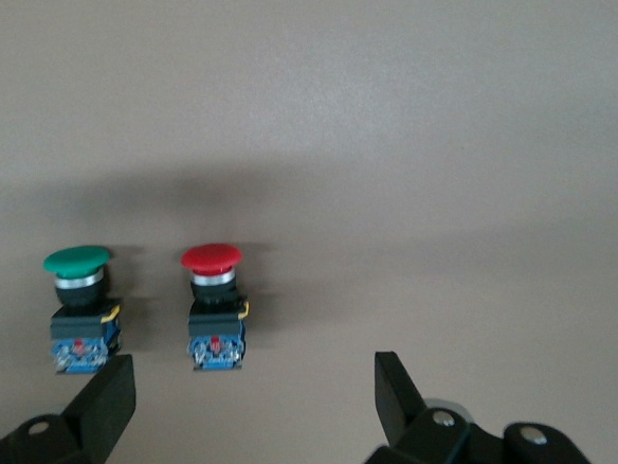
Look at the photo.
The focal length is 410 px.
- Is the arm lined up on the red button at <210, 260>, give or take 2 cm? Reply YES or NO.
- NO
